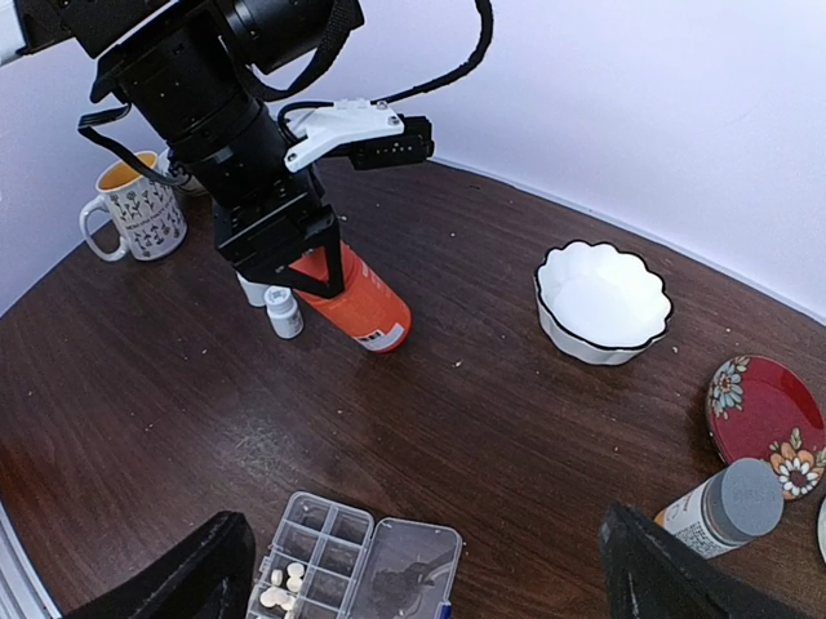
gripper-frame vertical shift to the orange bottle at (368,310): Down by 53 mm
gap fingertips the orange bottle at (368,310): 259 mm
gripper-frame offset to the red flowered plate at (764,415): Right by 336 mm / down by 142 mm / forward by 195 mm
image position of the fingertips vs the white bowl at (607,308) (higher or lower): Lower
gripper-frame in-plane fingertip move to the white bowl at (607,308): Right by 188 mm / down by 83 mm
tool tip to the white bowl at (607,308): 380 mm
